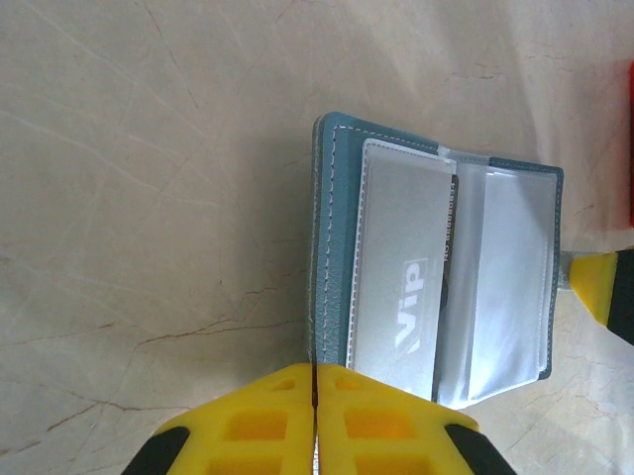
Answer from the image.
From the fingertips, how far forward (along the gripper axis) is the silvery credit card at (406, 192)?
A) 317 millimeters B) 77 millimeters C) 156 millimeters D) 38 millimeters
D

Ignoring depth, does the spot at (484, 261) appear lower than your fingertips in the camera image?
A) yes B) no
B

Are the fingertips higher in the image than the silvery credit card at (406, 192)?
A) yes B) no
B

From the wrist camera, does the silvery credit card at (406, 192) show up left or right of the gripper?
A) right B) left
A

